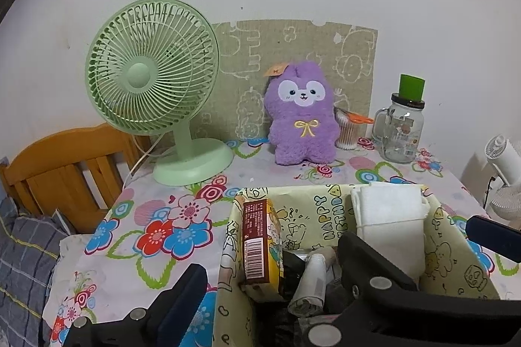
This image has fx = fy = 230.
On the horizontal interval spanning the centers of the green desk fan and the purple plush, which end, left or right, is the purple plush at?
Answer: right
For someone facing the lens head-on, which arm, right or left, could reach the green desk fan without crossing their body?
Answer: right
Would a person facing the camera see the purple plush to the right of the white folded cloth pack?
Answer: yes
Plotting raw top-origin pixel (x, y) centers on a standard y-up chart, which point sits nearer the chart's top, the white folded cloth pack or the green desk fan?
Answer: the white folded cloth pack
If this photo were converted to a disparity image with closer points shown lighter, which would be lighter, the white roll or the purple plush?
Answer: the white roll
